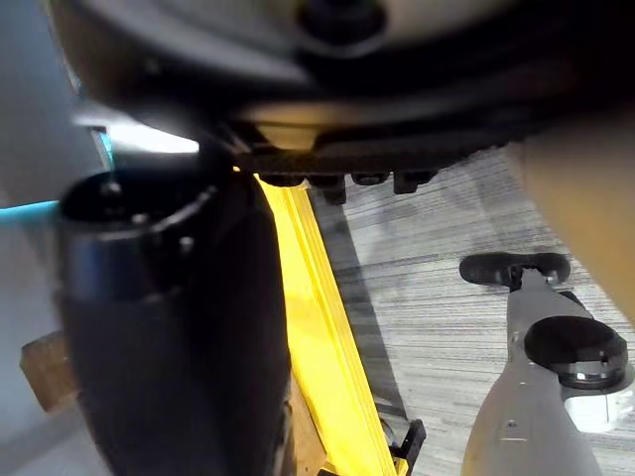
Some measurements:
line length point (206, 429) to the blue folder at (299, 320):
not found
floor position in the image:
(436, 259)
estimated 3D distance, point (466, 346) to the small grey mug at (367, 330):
not in frame
